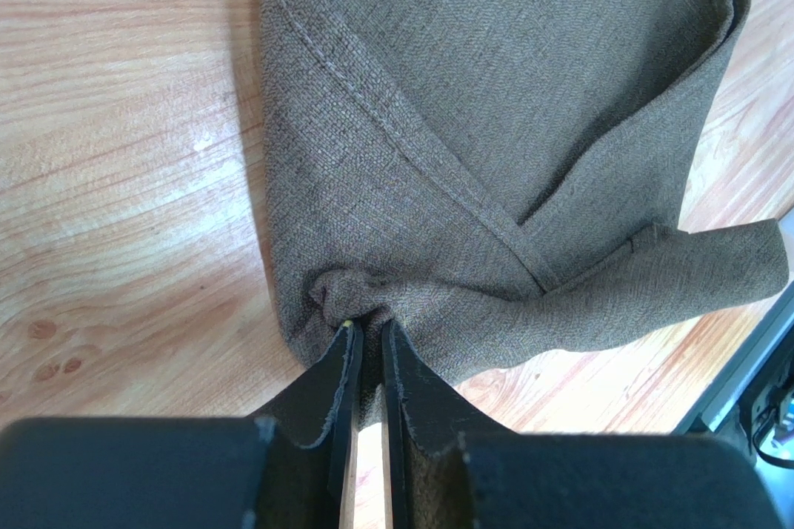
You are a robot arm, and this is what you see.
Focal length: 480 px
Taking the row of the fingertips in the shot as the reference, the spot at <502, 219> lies above it.
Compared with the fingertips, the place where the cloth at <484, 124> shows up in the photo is higher.
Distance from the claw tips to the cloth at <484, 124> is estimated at 8 centimetres.
